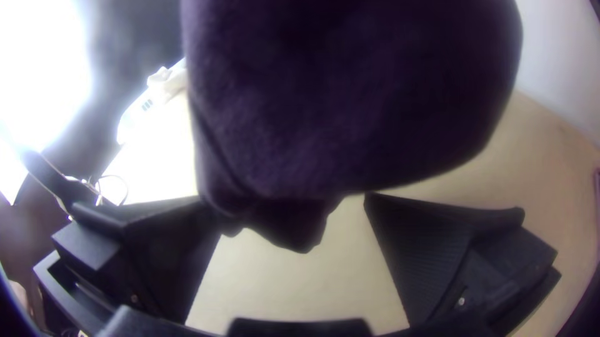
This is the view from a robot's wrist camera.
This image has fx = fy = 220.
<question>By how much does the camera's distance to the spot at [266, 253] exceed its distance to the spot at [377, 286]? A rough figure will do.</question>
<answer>2 inches</answer>
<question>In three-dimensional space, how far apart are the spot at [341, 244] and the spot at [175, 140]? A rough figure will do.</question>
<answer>15 inches</answer>
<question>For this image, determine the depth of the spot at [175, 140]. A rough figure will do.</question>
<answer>16 inches</answer>
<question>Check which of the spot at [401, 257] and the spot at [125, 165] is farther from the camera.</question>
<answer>the spot at [125, 165]</answer>
